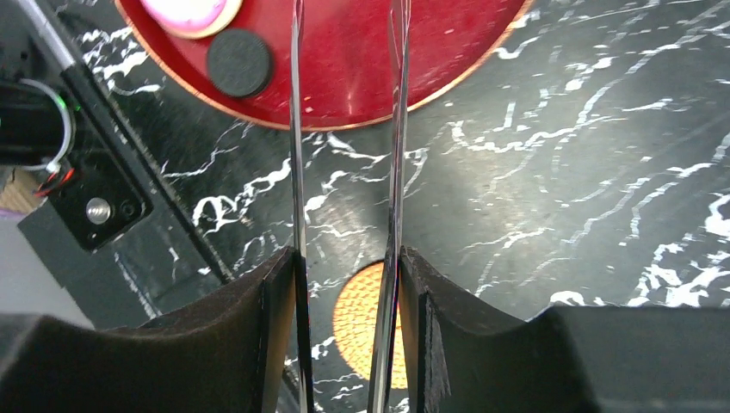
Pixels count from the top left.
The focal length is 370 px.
Relative to the end effector, the red tray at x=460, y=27 falls on the right.
The approach-axis offset between the TCP and the black disc is 0.159 m.
In the left-right direction, the black disc is displaced from the claw by 0.075 m left.
The remaining forward travel before the fingers are even with the red tray is 0.165 m.
Horizontally, the pink donut is offset from the gripper to the left.
Ignoring sideways offset, the pink donut is ahead of the fingertips along the gripper's pointing direction by 0.169 m.
